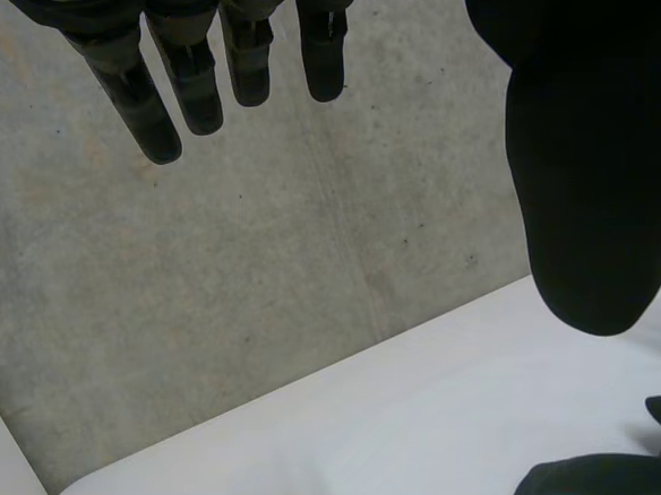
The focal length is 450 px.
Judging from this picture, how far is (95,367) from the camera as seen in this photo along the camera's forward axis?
65.8cm

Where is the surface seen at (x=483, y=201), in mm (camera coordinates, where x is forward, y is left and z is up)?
(795, -275, 82)

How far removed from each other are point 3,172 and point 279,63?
409 mm

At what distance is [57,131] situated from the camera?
610 mm

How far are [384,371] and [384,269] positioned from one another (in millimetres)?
172

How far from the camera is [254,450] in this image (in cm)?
60.9

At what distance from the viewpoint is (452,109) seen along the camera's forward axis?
0.757 m

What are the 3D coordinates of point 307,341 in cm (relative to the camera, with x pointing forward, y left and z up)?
(74.2, 3.8, -15.9)

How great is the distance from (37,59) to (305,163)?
38.1 cm

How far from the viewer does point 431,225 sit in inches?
30.46

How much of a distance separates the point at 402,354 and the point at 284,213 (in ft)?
0.972

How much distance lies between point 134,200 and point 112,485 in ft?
1.353

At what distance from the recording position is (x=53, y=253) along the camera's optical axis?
24.66 inches

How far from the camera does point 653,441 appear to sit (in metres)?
0.422

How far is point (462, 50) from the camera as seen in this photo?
74.9cm

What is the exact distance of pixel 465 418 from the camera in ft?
1.754

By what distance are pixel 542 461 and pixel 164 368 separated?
53.4 cm

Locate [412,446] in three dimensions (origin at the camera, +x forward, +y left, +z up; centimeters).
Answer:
(52.8, -10.0, -24.2)
